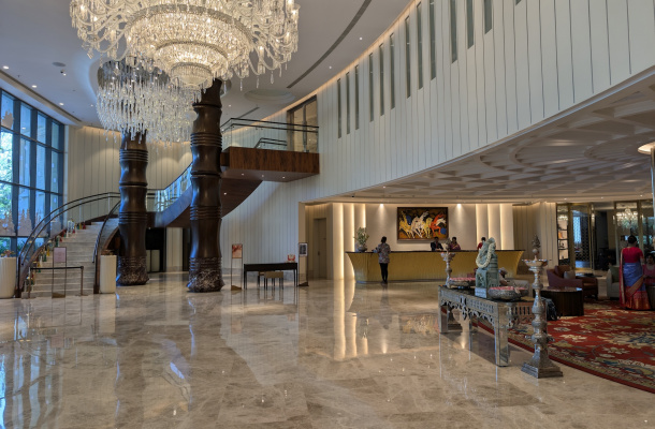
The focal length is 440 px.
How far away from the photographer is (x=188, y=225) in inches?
762

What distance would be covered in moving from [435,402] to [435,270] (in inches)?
492

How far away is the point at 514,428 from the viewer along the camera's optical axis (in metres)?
3.26

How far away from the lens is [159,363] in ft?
17.0

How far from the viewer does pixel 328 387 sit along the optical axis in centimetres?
425

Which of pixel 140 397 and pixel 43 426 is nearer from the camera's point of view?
pixel 43 426

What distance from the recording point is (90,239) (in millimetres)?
16219

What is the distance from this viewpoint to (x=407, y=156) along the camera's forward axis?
10188 millimetres

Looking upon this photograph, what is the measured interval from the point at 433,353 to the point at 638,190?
1318 cm

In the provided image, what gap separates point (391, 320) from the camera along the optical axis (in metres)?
7.87

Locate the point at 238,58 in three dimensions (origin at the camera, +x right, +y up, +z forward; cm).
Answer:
(-120, 212, 605)

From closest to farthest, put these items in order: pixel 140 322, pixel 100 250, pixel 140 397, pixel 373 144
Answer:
1. pixel 140 397
2. pixel 140 322
3. pixel 373 144
4. pixel 100 250

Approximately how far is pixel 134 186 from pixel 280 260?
6.11 metres

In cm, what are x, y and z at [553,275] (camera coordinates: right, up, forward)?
(538, -144, 1059)

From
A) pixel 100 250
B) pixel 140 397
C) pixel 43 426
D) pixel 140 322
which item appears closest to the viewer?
pixel 43 426

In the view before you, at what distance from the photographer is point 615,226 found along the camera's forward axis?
62.3ft

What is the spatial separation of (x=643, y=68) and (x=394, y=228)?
1379 cm

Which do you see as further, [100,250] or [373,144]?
[100,250]

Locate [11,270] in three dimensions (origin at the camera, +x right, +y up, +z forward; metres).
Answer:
(-8.66, -1.54, 12.18)

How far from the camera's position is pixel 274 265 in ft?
43.3

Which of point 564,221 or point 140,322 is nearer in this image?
point 140,322

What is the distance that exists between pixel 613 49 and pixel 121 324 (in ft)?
27.0

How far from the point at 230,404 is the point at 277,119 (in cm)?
1577
